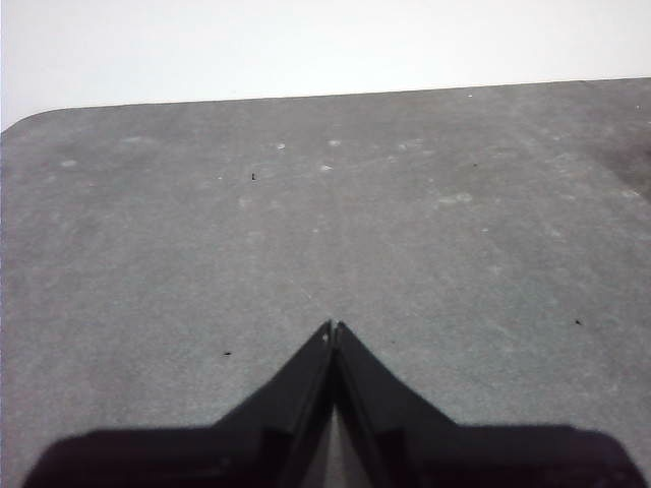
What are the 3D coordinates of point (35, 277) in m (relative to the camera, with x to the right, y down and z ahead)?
(-0.221, 0.024, 0.344)

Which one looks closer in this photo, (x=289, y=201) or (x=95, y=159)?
(x=289, y=201)

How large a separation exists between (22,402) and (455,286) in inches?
10.64

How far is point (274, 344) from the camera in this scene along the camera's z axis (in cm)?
28.2

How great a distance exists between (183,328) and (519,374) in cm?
20.3

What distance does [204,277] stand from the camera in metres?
0.340

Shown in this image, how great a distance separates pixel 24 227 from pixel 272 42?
41.9cm

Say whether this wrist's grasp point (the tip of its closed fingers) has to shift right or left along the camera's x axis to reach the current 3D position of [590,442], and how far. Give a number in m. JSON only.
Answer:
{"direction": "right", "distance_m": 0.030}

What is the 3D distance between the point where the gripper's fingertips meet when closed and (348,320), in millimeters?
167

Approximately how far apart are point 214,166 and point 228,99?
0.792 ft

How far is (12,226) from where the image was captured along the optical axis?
1.337ft

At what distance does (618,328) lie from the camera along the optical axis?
287mm

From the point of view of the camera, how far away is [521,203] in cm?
41.8

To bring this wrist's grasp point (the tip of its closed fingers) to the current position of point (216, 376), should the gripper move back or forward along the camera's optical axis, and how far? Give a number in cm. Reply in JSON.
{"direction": "forward", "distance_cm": 13.0}

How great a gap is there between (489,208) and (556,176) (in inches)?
4.05

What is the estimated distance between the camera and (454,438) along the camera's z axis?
0.055 meters

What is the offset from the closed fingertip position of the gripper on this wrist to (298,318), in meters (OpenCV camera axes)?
(-0.022, 0.022, 0.168)

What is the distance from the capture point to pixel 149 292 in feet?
1.071

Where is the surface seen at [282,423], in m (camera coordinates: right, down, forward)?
(-0.009, 0.031, 0.079)

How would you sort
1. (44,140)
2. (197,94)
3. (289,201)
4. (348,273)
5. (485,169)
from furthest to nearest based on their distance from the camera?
(197,94) → (44,140) → (485,169) → (289,201) → (348,273)

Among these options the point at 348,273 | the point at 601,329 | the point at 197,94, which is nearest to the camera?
the point at 601,329

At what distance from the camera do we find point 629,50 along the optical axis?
718 millimetres

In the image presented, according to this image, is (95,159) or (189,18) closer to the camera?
(95,159)

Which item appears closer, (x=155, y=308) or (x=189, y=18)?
(x=155, y=308)

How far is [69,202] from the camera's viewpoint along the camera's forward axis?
44.2 cm

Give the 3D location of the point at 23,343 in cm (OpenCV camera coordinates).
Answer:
(-19.2, 6.1, 28.9)

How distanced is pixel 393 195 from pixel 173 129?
33.0 centimetres
